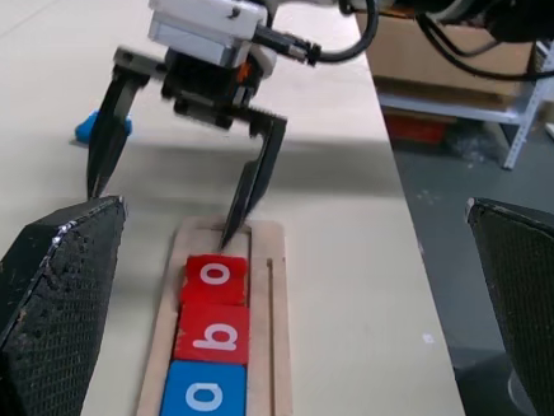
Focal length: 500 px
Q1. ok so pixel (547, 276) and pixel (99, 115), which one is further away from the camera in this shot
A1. pixel (99, 115)

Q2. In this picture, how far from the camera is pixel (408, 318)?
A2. 26.2 centimetres

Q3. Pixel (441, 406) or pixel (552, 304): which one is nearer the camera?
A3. pixel (552, 304)

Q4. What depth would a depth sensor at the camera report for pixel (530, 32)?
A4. 32.3 centimetres

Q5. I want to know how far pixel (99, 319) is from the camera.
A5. 8.7 centimetres

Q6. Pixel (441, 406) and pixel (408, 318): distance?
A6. 4.8 centimetres

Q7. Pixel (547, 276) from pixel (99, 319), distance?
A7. 7.4 centimetres

